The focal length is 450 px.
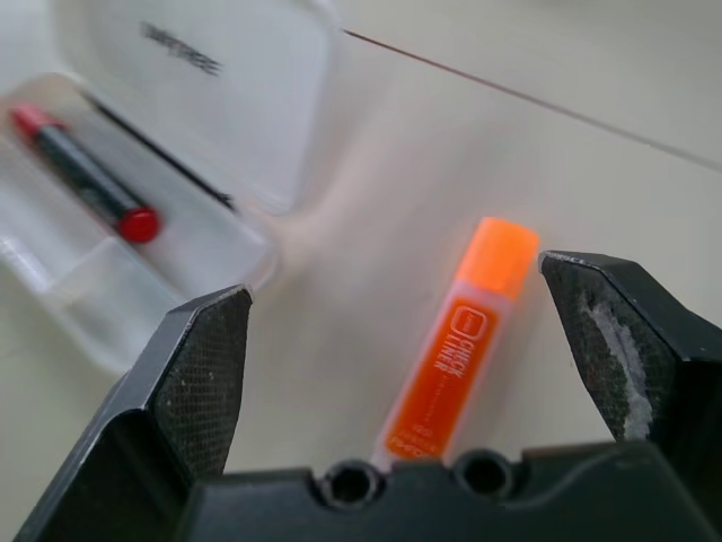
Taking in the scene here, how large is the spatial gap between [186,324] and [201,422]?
16 mm

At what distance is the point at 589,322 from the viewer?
0.082 m

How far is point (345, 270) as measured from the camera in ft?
0.641

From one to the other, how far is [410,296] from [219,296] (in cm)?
11.2

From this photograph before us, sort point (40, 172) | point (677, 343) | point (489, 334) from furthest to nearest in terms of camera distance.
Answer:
point (40, 172) > point (489, 334) > point (677, 343)

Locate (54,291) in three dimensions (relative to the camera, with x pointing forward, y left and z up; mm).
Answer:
(189, 128, -9)

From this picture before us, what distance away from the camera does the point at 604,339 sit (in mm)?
77

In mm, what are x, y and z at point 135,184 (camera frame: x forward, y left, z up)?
(214, 106, 41)

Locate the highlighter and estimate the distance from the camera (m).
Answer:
[461, 339], 0.167 m

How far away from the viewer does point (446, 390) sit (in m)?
0.159

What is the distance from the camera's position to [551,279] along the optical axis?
102 millimetres

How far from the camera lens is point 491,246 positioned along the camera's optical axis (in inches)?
7.40

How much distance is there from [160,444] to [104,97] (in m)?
0.239

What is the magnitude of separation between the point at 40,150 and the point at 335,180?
0.150m

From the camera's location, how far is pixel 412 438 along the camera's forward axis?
15.4cm

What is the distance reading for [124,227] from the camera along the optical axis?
19.3 centimetres

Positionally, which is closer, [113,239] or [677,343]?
[677,343]
